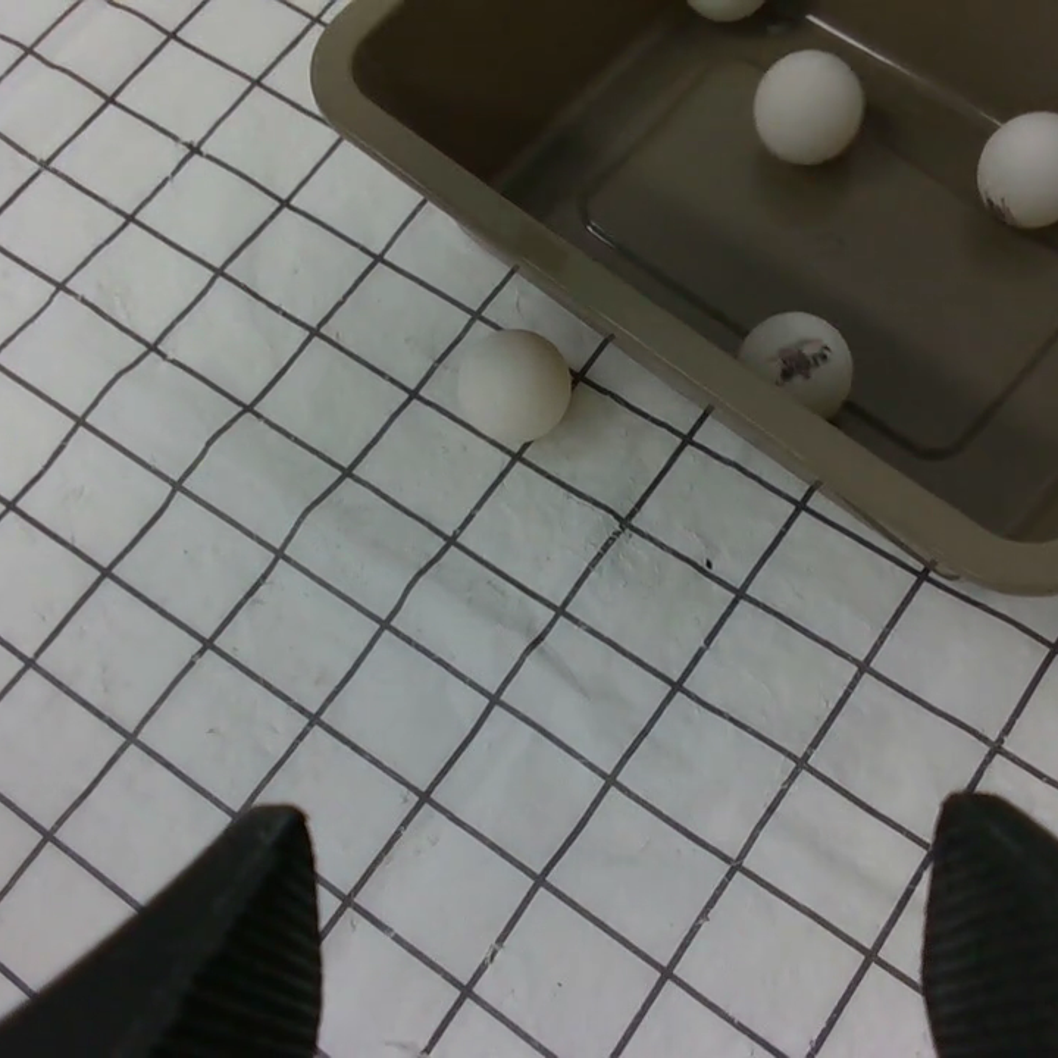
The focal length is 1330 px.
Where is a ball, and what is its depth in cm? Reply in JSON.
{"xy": [810, 97], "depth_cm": 50.1}
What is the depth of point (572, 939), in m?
0.41
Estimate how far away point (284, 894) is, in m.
0.11
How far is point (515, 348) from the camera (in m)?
0.46
